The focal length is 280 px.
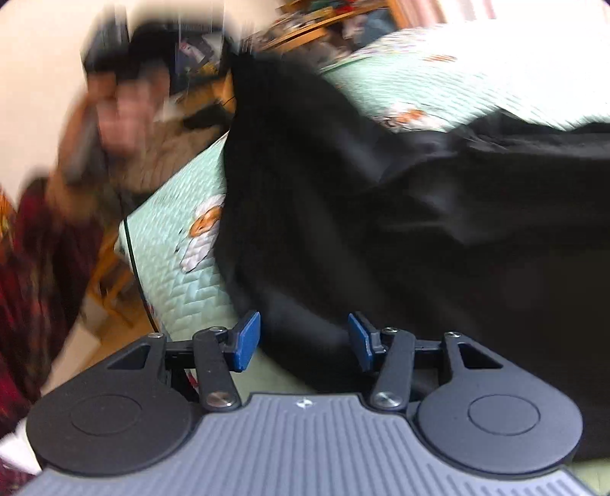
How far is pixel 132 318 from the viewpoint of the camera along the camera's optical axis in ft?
5.646

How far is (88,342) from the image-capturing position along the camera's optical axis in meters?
1.646

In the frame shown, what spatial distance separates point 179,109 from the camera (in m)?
1.637

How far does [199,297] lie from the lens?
1.030 feet

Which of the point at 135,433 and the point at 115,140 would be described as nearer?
the point at 135,433

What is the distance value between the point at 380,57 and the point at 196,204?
0.824 metres

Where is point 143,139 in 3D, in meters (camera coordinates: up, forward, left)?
(0.105, 0.230, 0.158)

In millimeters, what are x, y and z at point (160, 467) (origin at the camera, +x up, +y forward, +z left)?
(-38, 33, 25)

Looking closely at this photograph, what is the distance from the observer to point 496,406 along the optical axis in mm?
46

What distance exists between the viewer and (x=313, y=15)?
1716mm

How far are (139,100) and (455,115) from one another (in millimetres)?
413

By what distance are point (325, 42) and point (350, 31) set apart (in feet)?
0.756

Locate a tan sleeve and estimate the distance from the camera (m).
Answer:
(164,168), 1.175 m

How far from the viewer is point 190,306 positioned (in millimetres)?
312

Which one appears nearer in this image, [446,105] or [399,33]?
[446,105]

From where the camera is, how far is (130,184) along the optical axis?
1123 mm

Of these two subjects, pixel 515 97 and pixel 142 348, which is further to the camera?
pixel 515 97

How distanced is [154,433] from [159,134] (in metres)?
1.750
